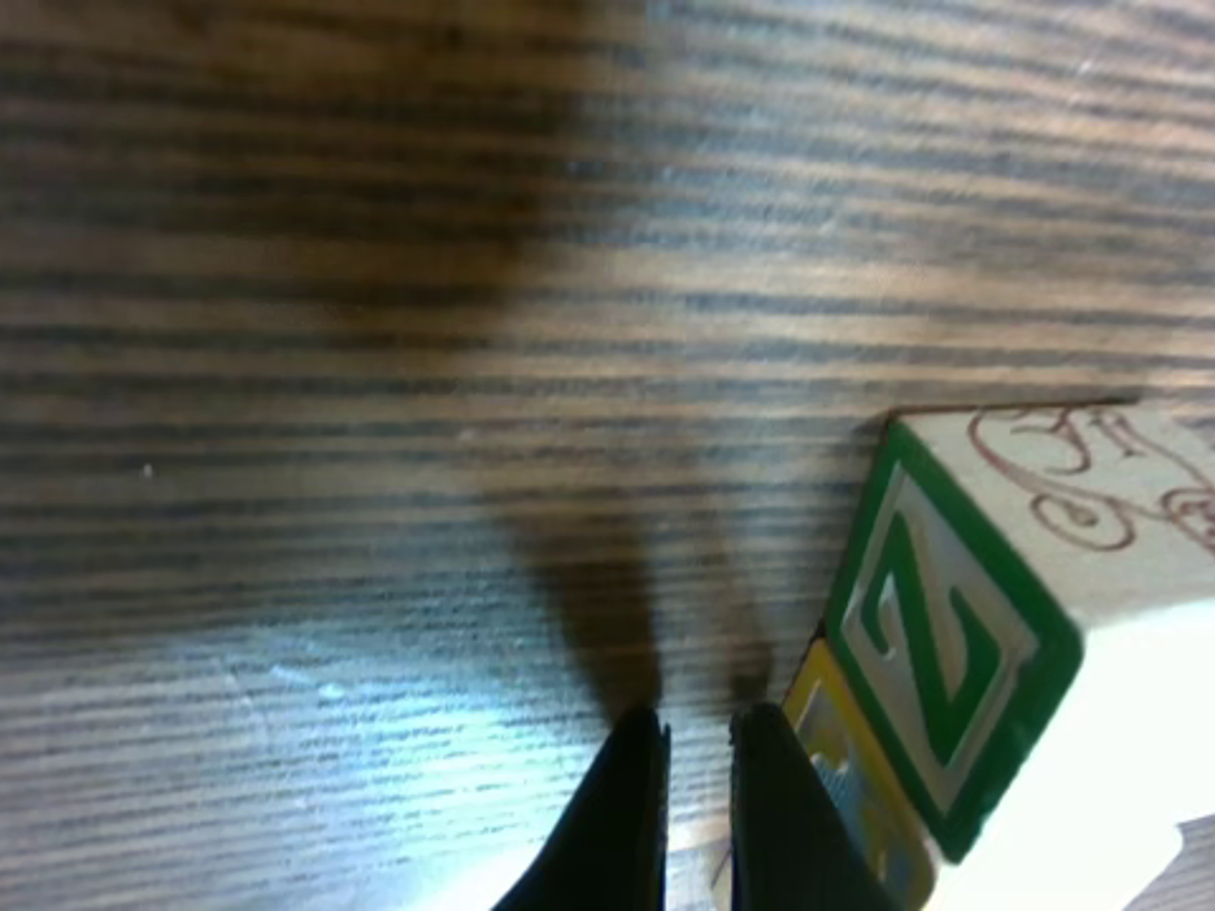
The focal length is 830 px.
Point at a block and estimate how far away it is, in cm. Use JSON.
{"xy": [1104, 621], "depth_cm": 5.6}
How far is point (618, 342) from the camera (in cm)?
6.5
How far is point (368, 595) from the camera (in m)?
0.074
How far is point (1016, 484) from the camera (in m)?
0.069
